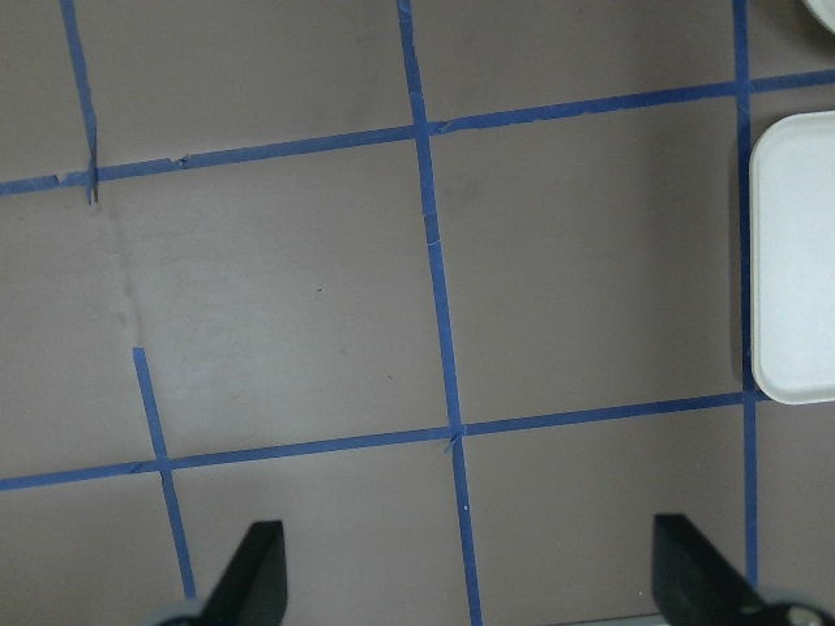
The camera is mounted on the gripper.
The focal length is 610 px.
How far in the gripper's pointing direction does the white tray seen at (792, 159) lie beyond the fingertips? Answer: around 12.3 inches
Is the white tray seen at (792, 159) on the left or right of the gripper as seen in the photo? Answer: right
